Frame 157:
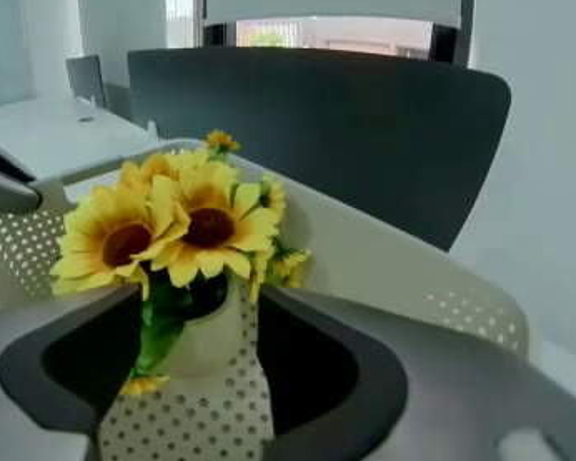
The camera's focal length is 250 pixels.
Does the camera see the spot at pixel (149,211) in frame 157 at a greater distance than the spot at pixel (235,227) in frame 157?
no
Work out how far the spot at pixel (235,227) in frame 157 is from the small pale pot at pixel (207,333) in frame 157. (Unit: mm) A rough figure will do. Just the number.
85
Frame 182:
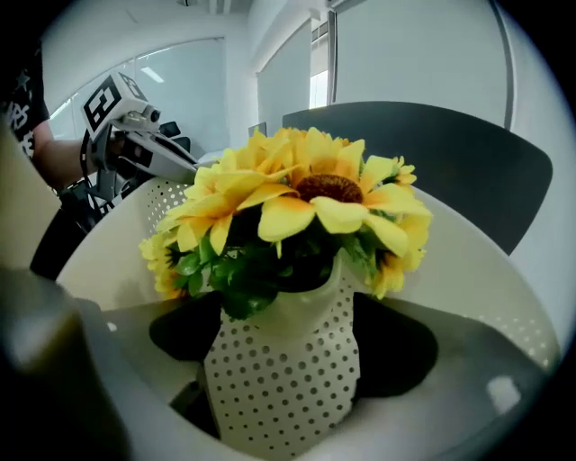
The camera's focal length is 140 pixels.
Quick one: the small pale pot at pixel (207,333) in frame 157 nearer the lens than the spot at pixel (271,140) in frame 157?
yes
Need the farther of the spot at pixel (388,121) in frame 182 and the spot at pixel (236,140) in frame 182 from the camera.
spot at pixel (236,140) in frame 182
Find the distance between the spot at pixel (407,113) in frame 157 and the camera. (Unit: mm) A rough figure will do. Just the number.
241
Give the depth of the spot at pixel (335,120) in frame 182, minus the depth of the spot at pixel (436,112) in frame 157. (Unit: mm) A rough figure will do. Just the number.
46
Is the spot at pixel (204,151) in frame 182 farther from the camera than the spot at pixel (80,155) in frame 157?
yes
